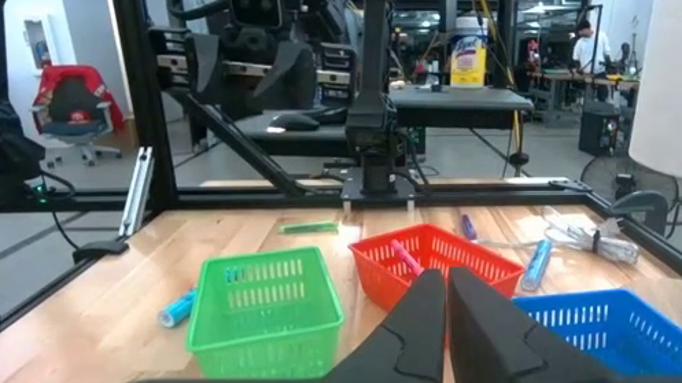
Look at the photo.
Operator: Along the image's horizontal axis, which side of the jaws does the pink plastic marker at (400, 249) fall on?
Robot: left
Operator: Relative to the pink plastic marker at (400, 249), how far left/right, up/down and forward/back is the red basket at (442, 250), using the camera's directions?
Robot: right by 0.049 meters, down by 0.002 meters, forward by 0.011 meters
